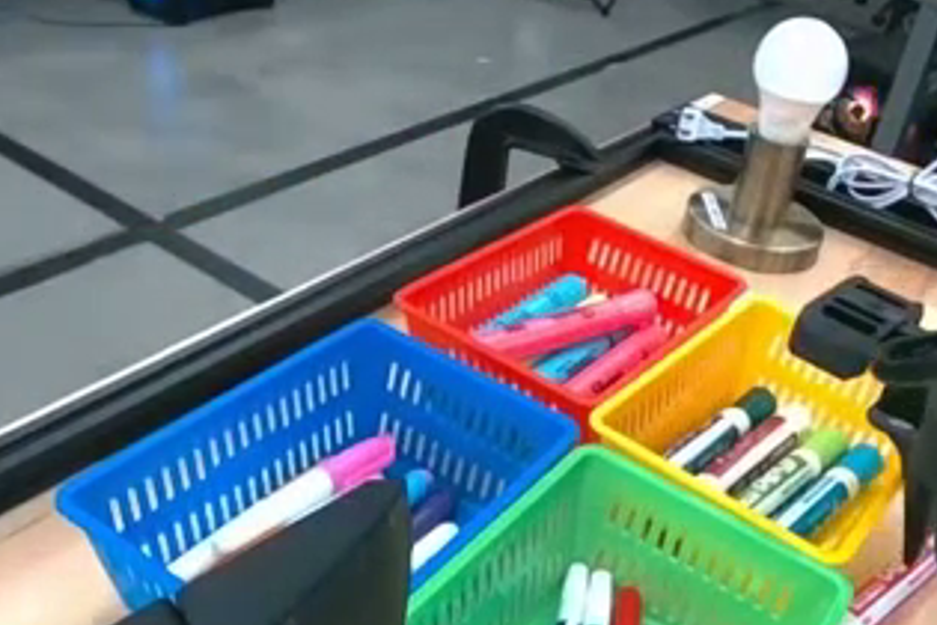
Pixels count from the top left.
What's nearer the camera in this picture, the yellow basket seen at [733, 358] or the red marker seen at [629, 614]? the red marker
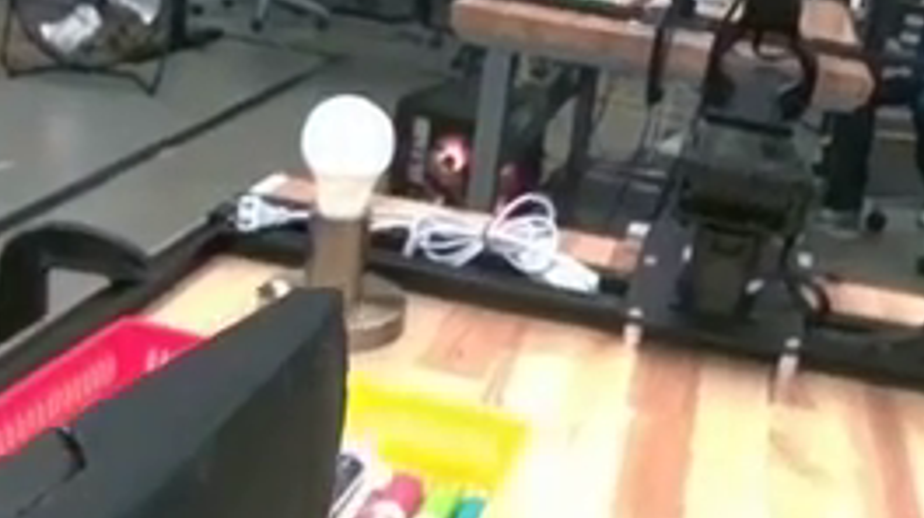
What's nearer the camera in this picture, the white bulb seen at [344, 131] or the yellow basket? the yellow basket
